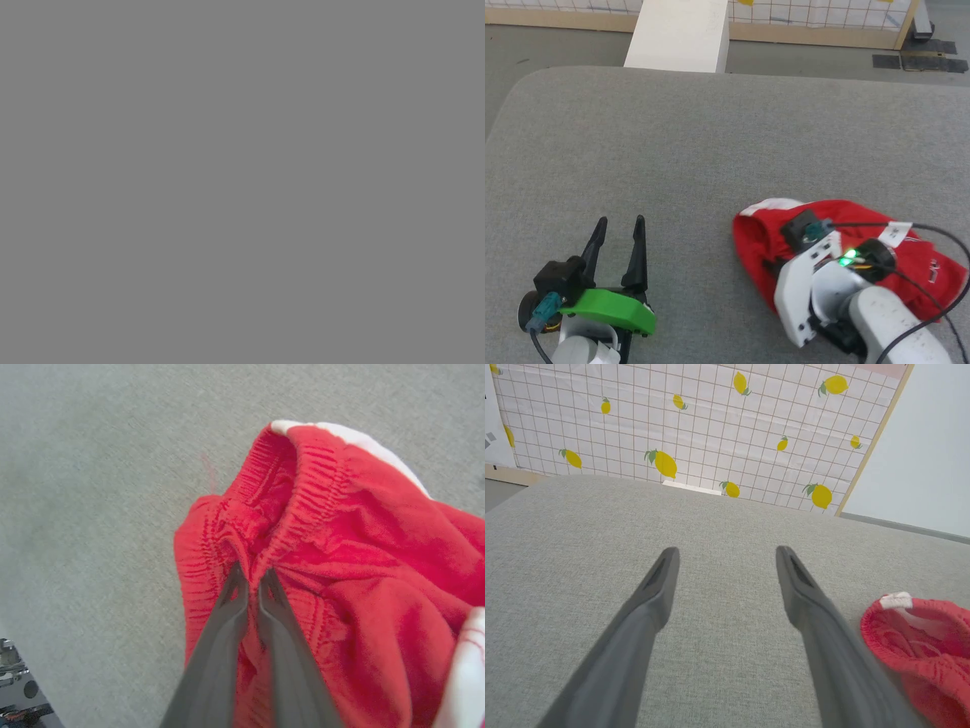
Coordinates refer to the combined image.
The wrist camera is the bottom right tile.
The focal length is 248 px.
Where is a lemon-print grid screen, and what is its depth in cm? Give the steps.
Position in the image: (698, 425)
Edge pixels: (514, 439), (874, 439)
Apparent span = 874 − 514 = 360 px
Real span ≈ 125.3 cm
Depth = focal length × real span / apparent span = 248 × 125.3 / 360 = 86.3 cm
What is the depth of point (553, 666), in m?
0.165
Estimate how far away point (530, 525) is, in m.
0.286
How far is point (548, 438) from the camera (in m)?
0.868
